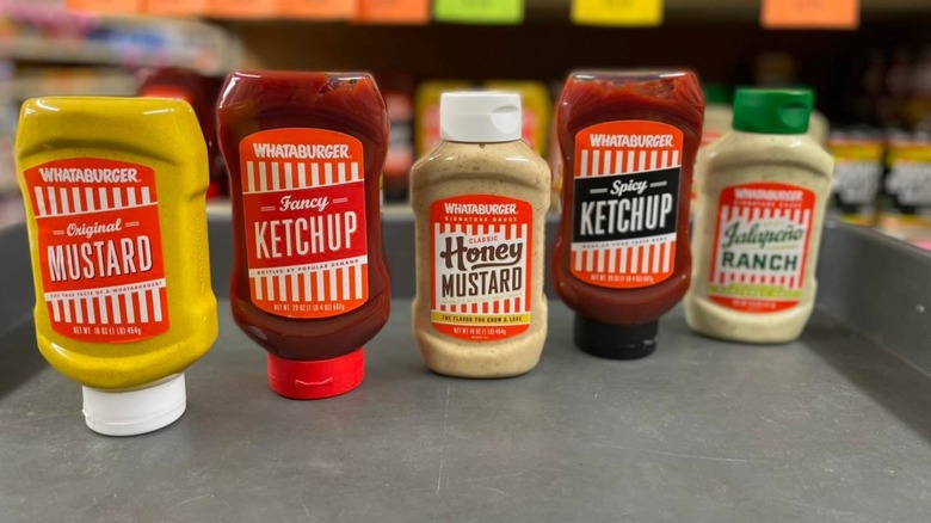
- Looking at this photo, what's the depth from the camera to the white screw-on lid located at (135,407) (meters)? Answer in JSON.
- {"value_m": 0.575}
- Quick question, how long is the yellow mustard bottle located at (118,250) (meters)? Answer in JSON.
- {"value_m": 0.170}
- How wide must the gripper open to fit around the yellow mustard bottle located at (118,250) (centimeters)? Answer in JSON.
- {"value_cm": 8.9}
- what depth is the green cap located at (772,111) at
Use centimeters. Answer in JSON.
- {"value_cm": 68.8}
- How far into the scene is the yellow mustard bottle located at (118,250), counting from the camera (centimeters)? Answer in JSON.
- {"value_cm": 54.9}
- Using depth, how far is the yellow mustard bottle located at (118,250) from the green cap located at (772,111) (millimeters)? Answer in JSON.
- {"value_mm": 405}
